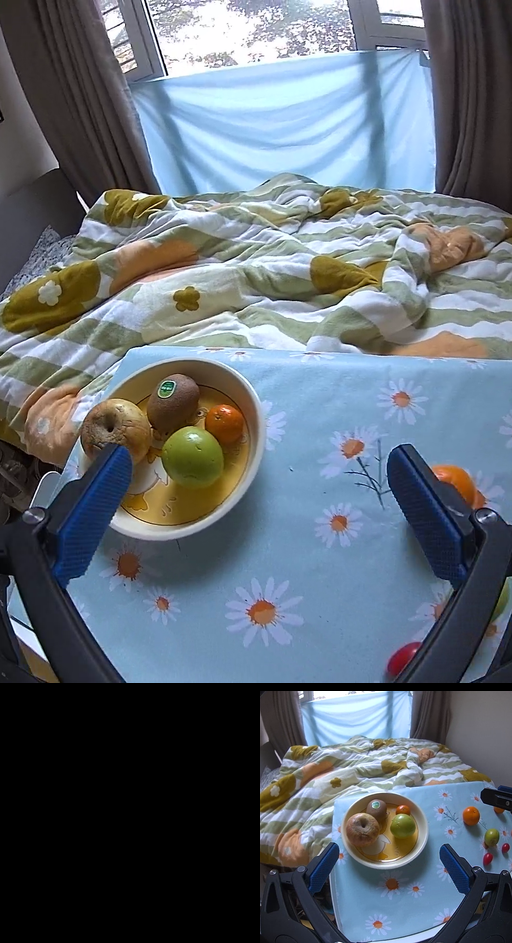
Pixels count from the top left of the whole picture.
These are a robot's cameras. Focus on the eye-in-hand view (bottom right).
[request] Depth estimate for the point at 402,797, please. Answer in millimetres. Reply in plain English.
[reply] It's about 311mm away.
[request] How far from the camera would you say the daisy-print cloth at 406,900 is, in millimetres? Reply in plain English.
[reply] Its depth is about 200mm.
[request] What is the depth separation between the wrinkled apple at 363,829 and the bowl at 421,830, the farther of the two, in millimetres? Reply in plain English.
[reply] 47mm more distance.
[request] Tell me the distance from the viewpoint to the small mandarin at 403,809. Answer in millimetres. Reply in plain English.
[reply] Maybe 283mm.
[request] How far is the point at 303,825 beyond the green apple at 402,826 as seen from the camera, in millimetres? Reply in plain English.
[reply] The gap is 278mm.
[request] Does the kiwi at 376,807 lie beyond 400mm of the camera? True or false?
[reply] false
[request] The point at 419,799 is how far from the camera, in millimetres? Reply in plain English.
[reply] Close to 353mm.
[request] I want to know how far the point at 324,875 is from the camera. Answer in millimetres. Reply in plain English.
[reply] Close to 79mm.
